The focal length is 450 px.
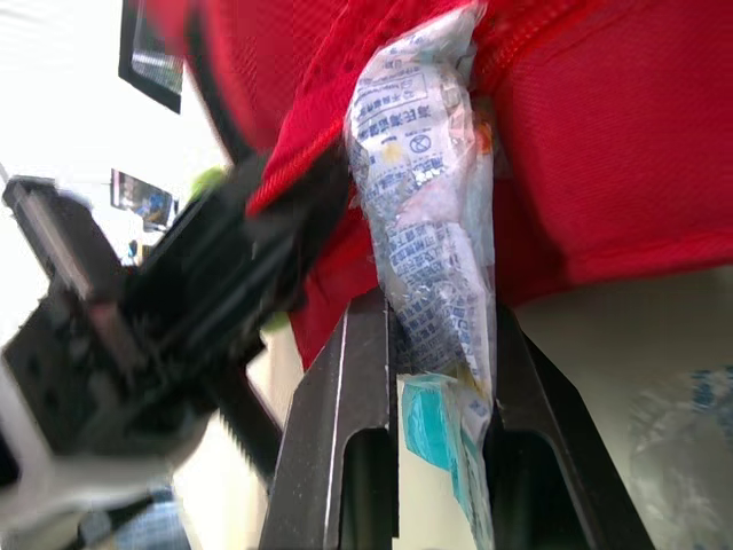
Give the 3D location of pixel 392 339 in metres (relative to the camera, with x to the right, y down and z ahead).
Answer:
(0.004, 0.010, 0.070)

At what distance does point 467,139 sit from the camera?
0.220 ft

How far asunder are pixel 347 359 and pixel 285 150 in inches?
1.79

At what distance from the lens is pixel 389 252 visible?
0.073m

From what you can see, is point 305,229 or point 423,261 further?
point 305,229

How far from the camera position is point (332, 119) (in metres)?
0.087

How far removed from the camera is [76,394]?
0.337 ft

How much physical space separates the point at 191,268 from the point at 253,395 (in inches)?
1.63

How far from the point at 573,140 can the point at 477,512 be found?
0.061 metres

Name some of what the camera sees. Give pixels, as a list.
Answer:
- clear printed packet (418, 150)

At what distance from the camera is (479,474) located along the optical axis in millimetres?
64

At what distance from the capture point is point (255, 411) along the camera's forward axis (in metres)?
0.121

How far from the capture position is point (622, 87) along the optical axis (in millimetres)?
66

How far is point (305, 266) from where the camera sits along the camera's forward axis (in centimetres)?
10.4

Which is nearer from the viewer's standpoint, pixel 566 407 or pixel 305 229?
pixel 566 407

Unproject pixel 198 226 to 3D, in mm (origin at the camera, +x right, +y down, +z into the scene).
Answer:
(-38, -11, 99)
